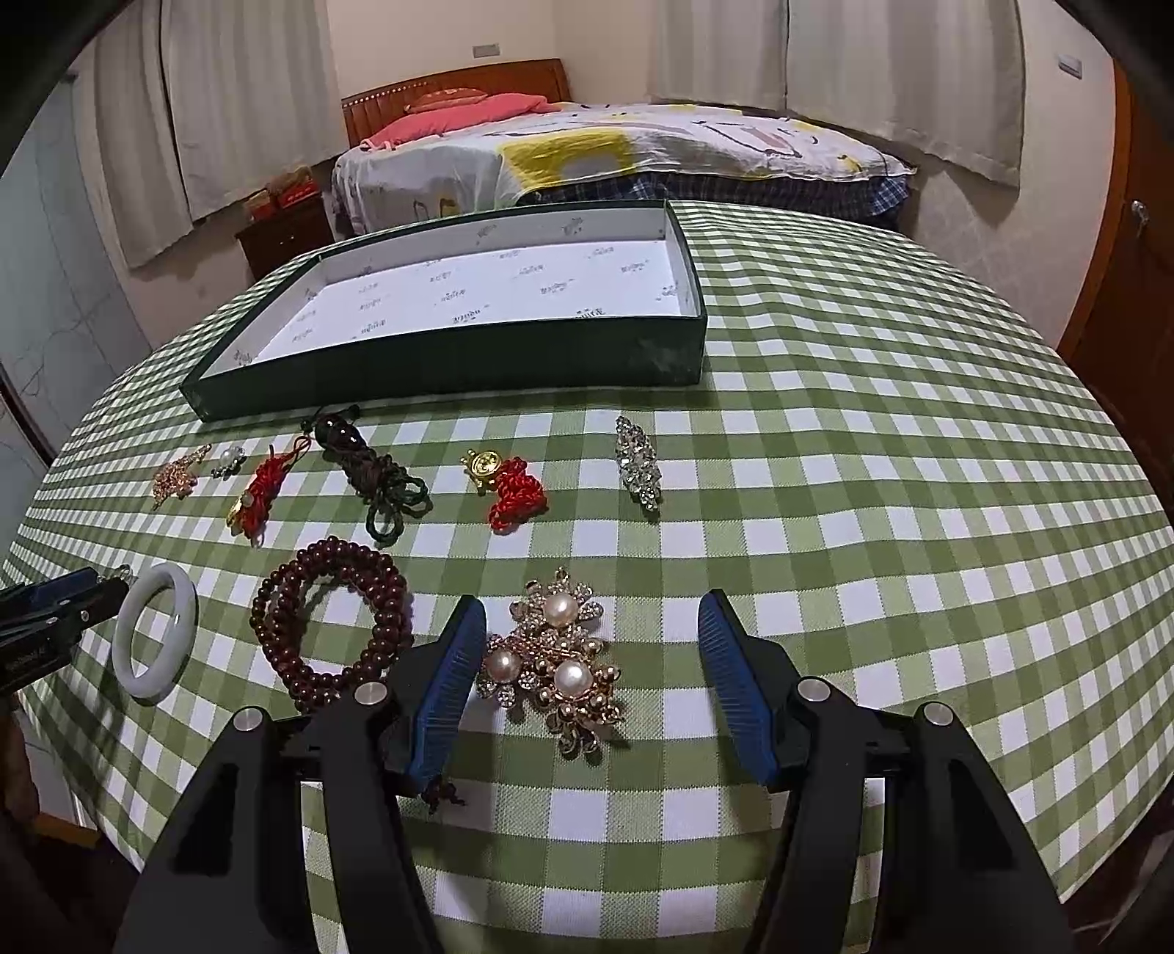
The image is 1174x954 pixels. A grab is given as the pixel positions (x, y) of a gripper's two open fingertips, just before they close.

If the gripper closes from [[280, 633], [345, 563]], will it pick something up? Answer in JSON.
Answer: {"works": false, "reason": "too_narrow"}

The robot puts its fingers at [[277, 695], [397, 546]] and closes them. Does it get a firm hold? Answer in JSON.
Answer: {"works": true}

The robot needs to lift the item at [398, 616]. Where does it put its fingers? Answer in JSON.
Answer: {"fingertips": [[267, 699], [393, 530]]}

